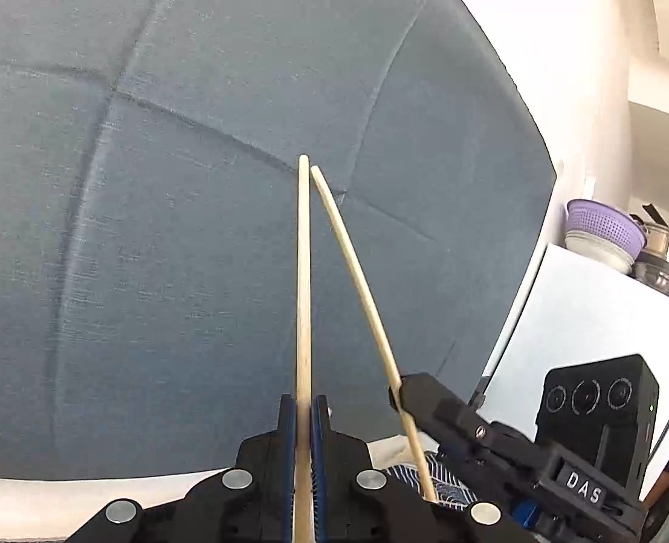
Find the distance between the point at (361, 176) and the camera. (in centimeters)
Roughly 33.2 centimeters
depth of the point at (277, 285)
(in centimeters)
Roughly 30.6 centimeters
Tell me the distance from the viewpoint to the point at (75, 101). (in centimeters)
Roughly 16.0 centimeters
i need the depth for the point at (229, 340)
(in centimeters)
Roughly 29.1 centimeters
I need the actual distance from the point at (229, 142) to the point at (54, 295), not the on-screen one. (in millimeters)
Roughly 155 millimeters
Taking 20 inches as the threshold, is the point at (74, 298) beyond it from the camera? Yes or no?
No
